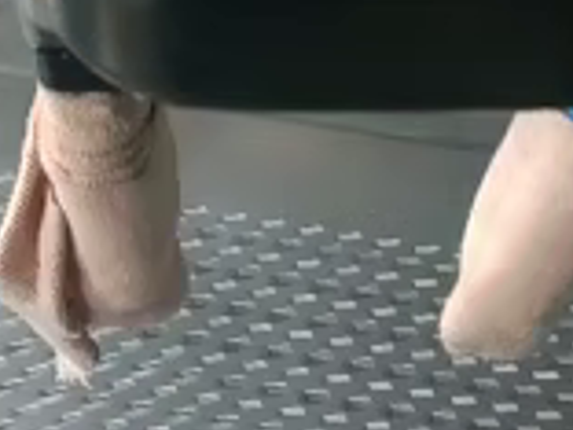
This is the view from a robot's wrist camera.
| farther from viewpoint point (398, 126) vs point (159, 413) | point (398, 126) |
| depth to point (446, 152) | 60cm |
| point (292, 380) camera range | 53cm |
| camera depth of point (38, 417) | 51cm |
